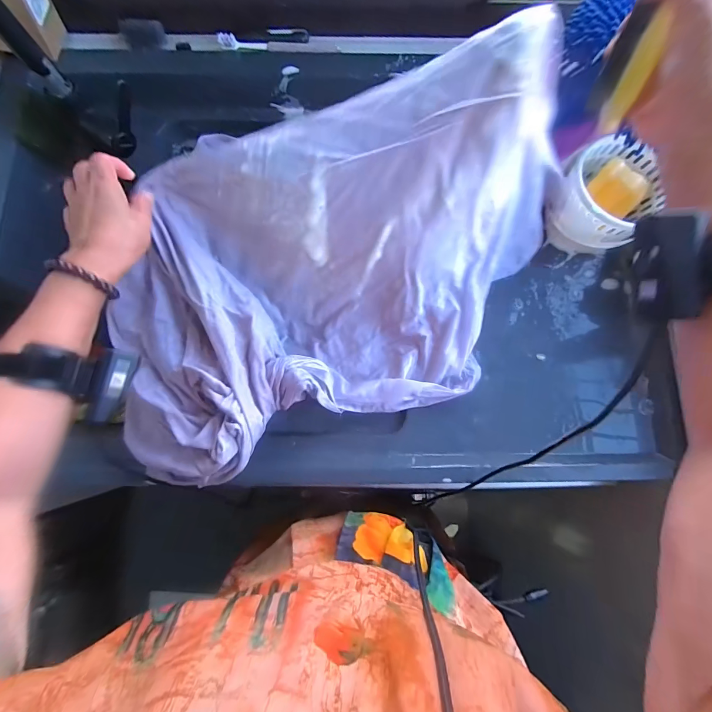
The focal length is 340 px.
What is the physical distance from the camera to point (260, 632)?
237 mm

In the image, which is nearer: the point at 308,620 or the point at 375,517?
the point at 308,620

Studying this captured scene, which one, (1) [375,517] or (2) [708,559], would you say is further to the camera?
(1) [375,517]

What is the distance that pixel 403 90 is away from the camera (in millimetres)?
363

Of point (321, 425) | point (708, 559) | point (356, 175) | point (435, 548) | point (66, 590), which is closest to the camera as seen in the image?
point (708, 559)

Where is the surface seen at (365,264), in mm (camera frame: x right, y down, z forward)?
(12, -114, 418)

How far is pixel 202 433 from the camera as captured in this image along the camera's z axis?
0.376m

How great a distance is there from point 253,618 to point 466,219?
0.430 meters

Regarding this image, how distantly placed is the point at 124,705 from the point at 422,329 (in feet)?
1.373

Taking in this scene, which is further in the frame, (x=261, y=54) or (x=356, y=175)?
(x=261, y=54)

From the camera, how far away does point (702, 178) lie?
0.238m

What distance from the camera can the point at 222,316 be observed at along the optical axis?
391mm

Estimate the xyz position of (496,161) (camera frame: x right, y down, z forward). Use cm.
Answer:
(15.9, -22.0, 37.9)

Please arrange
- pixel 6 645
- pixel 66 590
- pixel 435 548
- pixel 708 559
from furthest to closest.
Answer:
1. pixel 66 590
2. pixel 435 548
3. pixel 6 645
4. pixel 708 559

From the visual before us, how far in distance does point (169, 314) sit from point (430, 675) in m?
0.415

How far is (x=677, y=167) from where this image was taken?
251 millimetres

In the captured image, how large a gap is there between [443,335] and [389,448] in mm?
170

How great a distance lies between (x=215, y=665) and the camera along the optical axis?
0.211 m

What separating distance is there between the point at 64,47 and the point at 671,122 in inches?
29.67

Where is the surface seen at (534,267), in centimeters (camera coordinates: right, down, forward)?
(27.0, -13.6, 51.3)

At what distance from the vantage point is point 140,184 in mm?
388

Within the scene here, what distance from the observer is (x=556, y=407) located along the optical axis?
1.515ft

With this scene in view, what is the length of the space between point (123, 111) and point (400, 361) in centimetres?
49.7
